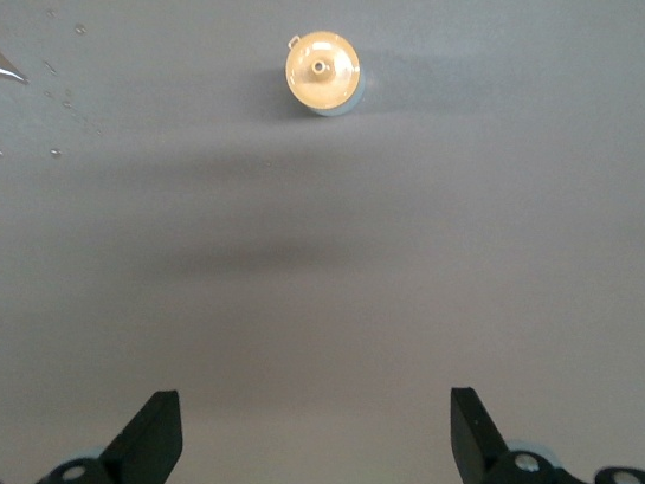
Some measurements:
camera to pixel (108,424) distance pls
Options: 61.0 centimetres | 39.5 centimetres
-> 61.0 centimetres
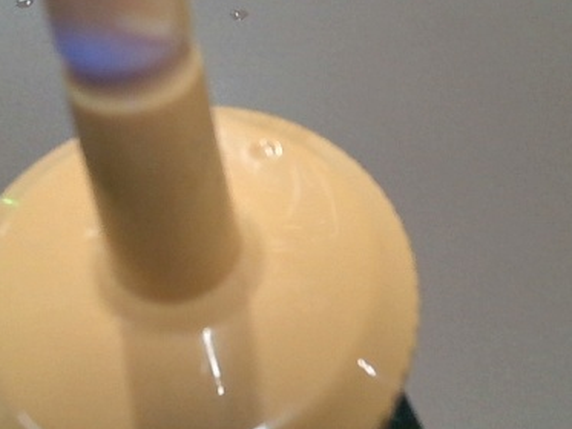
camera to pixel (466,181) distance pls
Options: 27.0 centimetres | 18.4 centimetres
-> 27.0 centimetres
